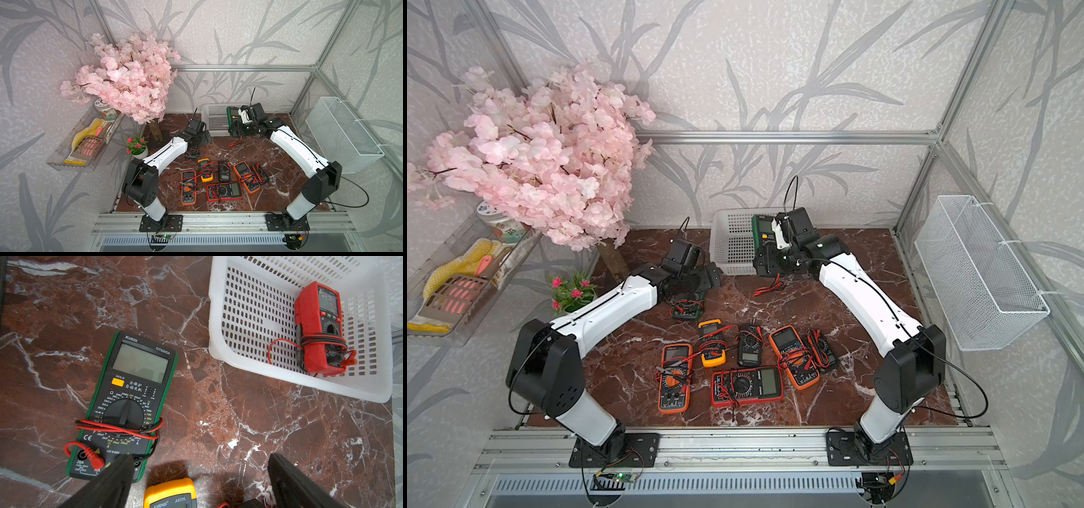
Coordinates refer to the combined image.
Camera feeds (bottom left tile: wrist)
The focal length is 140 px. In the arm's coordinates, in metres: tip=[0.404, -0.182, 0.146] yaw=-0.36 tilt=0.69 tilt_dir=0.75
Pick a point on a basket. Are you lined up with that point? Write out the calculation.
Basket: at (218, 343)
Where the gripper would land, going straight down: (171, 428)
Error right in the image ~ 0.028 m
Error up in the image ~ 0.092 m
Image right, in the arm's axes = (cos(yaw), sin(yaw)) = (cos(-0.36), sin(-0.36)) = (0.936, -0.352)
Image up, in the arm's axes = (-sin(yaw), cos(yaw)) = (0.352, 0.936)
Move = error right * image right + error up * image up = 0.028 * (0.936, -0.352) + 0.092 * (0.352, 0.936) = (0.059, 0.076) m
Goal = tip + move = (0.404, -0.182) + (0.059, 0.076) = (0.463, -0.106) m
Length of the move = sqrt(0.059**2 + 0.076**2) = 0.096 m
Lined up (within 0.02 m)? 0.096 >= 0.02, so no
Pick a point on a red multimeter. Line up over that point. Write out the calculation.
Red multimeter: at (318, 330)
Where the gripper would land, going straight down: (171, 428)
Error right in the image ~ 0.263 m
Error up in the image ~ 0.163 m
Image right, in the arm's axes = (cos(yaw), sin(yaw)) = (cos(-0.36), sin(-0.36)) = (0.936, -0.352)
Image up, in the arm's axes = (-sin(yaw), cos(yaw)) = (0.352, 0.936)
Move = error right * image right + error up * image up = 0.263 * (0.936, -0.352) + 0.163 * (0.352, 0.936) = (0.304, 0.060) m
Goal = tip + move = (0.404, -0.182) + (0.304, 0.060) = (0.708, -0.122) m
Length of the move = sqrt(0.304**2 + 0.060**2) = 0.310 m
Lined up to begin with (within 0.02 m)? 0.310 >= 0.02, so no
